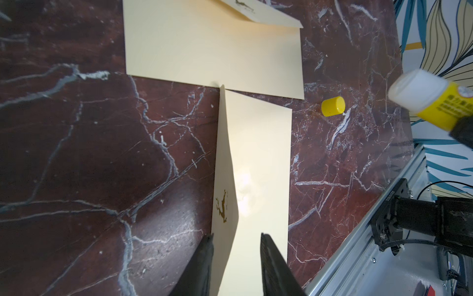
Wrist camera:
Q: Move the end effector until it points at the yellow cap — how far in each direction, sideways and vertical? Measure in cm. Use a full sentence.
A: Aligning the claw with the yellow cap in the gripper frame takes 14.9 cm right and 2.6 cm up.
